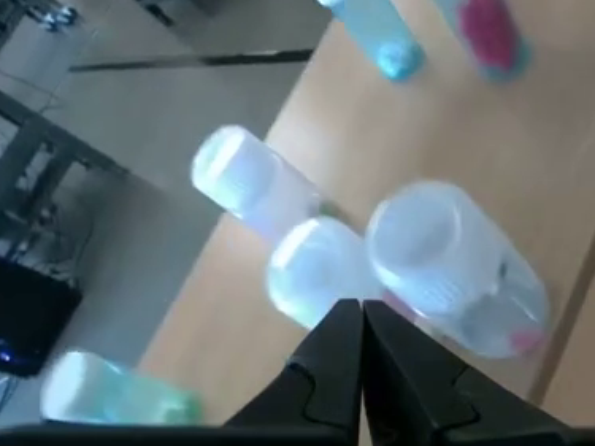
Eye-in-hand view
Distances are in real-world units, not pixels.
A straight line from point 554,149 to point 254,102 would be 2.31 metres long.
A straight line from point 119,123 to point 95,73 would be 1.03 metres long.
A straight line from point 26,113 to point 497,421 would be 3.12 metres long.
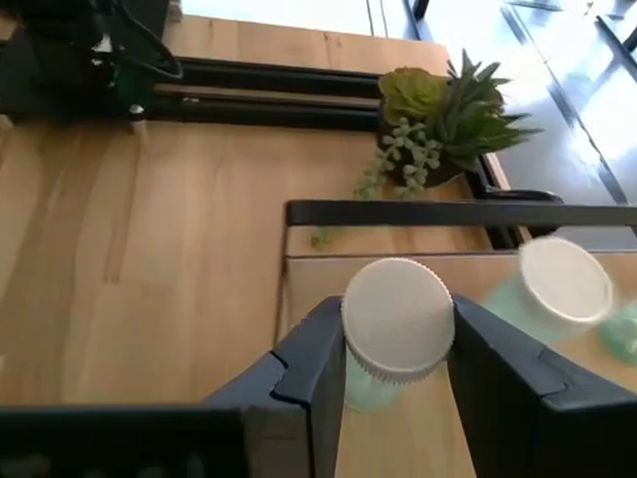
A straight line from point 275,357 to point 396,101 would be 0.33 metres long.
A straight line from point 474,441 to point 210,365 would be 0.24 metres long.
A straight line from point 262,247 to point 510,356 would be 0.29 metres long.
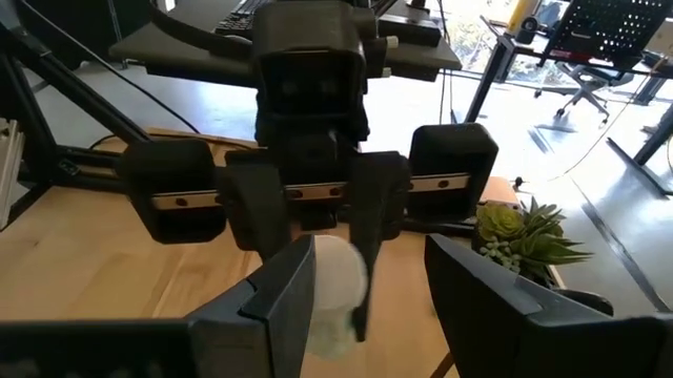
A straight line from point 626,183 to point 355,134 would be 3.04 metres long.
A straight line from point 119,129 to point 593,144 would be 3.38 metres long.
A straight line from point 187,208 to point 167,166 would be 0.03 metres long.
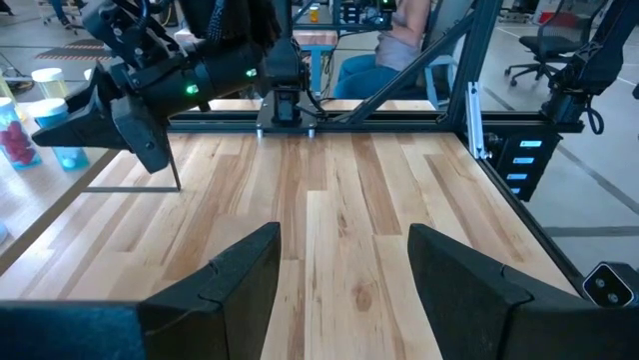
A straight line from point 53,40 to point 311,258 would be 5.46 metres long.
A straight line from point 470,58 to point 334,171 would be 0.34 metres long.
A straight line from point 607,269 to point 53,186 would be 0.54 metres long.
